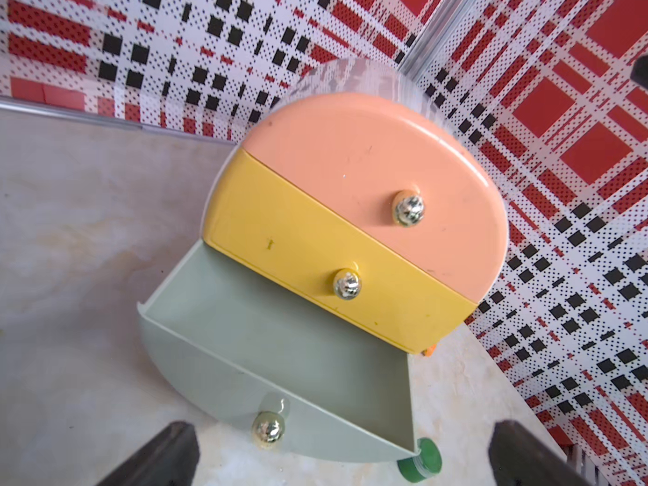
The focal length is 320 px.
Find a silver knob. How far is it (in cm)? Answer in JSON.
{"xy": [268, 427], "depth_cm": 21.7}
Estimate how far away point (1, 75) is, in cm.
35.0
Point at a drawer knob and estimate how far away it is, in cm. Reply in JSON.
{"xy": [408, 203], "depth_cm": 20.1}
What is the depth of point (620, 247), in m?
0.516
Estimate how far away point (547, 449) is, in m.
0.077
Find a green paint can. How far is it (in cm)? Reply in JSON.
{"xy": [417, 468], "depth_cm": 32.2}
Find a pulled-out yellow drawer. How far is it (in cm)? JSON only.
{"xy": [268, 225], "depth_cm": 22.8}
